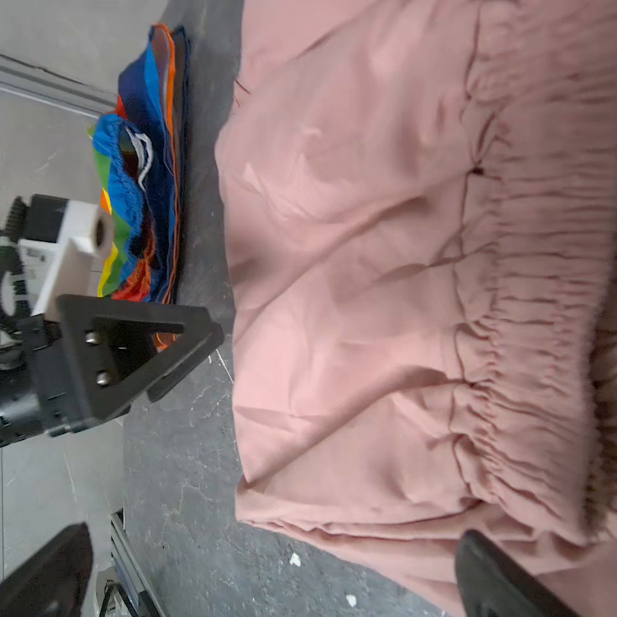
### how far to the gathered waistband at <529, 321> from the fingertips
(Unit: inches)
roughly 3.7 in

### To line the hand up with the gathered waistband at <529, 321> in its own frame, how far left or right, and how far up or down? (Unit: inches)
3.0 in right; 1.6 in up

